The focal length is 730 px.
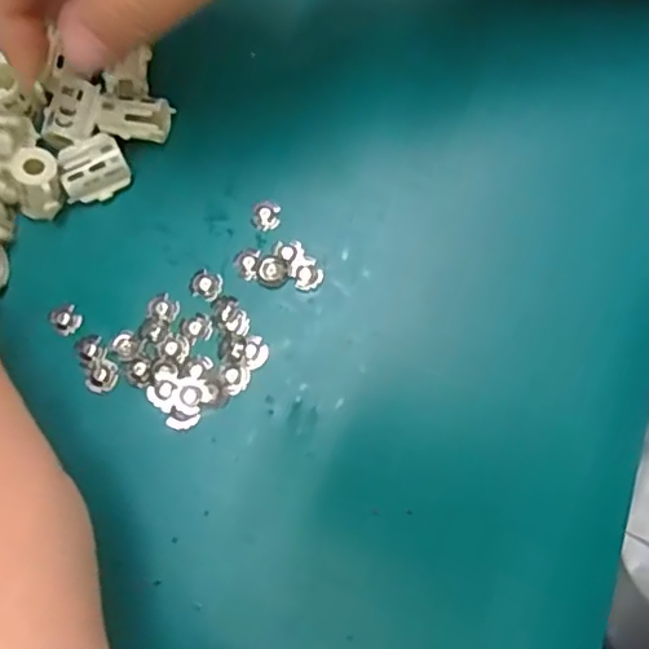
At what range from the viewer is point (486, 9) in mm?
282

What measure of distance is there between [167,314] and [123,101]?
73 mm

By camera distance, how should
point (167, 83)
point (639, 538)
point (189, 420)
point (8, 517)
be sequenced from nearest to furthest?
1. point (8, 517)
2. point (189, 420)
3. point (167, 83)
4. point (639, 538)

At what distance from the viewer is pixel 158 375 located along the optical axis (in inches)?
9.01

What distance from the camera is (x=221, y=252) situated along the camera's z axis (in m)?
0.241

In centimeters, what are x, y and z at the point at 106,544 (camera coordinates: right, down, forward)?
(-6.2, 6.2, 20.8)

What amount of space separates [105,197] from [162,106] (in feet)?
0.117

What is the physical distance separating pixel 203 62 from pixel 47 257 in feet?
0.287

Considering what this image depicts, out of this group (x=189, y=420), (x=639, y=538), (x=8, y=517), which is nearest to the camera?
(x=8, y=517)

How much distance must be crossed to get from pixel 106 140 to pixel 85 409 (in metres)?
0.087

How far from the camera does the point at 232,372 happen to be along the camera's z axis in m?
0.230

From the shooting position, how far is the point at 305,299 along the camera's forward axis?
23.7 cm

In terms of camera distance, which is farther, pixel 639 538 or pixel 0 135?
pixel 639 538

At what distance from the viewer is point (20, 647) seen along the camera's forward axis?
0.151 m

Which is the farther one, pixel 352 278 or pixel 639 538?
pixel 639 538

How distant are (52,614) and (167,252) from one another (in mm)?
120

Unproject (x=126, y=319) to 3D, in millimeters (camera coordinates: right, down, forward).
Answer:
(-65, -2, 237)

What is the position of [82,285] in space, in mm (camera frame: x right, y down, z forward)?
(-80, -13, 240)

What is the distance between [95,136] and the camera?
9.42 inches

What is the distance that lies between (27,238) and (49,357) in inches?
1.65

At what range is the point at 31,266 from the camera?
0.241 m

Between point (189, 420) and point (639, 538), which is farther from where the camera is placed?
point (639, 538)

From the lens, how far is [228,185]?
0.248 metres
